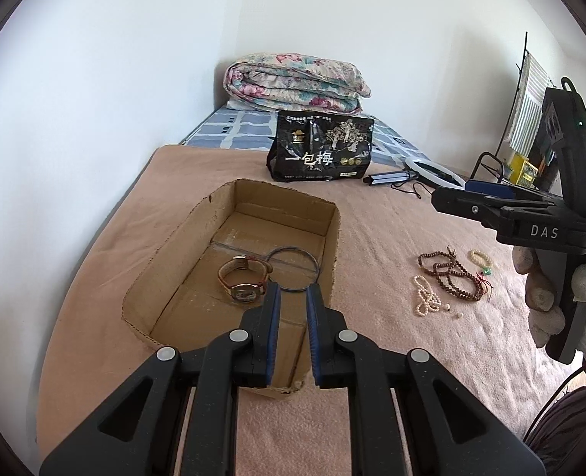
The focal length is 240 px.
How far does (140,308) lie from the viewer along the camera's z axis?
0.190m

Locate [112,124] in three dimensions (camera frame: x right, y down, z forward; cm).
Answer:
(-32.7, -20.3, 29.7)

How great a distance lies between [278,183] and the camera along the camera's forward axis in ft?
1.585

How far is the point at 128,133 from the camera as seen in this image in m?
0.360

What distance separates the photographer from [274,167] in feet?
1.544

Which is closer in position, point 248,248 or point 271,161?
point 248,248

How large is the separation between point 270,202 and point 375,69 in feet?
5.278

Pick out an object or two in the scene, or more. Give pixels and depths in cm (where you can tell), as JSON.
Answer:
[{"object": "watch", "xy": [245, 280]}, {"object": "cardboard box", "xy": [168, 264], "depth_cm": 23.6}]

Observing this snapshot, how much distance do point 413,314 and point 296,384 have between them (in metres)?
0.205

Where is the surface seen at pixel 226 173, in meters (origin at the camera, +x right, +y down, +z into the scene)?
(-0.144, -0.138, 0.484)

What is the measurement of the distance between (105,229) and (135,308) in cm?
21.1

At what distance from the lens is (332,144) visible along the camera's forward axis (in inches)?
19.05

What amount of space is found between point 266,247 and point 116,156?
341 millimetres

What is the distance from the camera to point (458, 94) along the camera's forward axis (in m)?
1.364

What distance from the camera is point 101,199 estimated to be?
1.023ft

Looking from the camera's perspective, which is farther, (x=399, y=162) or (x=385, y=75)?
(x=385, y=75)

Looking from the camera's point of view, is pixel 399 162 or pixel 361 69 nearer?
pixel 399 162

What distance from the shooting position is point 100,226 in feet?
1.029
